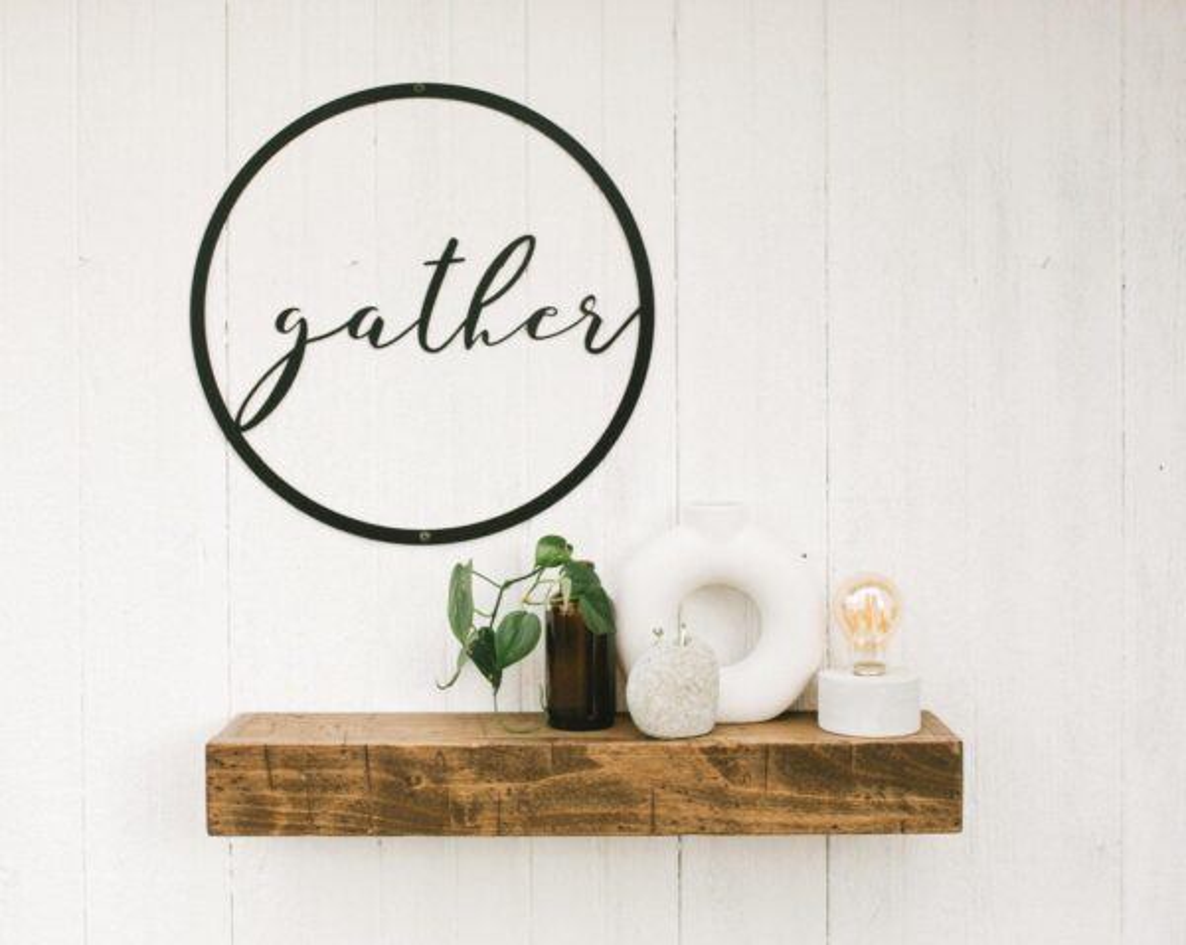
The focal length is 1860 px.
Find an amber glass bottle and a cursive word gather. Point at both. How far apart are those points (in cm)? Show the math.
Amber glass bottle: at (578, 671), depth ≈ 150.4 cm
Cursive word gather: at (422, 325), depth ≈ 157.5 cm
Difference in the image plane ≈ 31.5 cm
Depth difference = 157.5 - 150.4 = 7.1 cm
Distance = sqrt(difference in the image plane^2 + depth difference^2) = sqrt(31.5^2 + 7.1^2) = 32.3 cm
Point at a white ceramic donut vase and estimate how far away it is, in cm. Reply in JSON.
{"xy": [742, 570], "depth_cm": 152.5}
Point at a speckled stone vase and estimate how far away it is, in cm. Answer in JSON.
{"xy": [675, 688], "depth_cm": 145.9}
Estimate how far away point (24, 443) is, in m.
1.580
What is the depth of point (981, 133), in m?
1.579
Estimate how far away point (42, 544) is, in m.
1.580
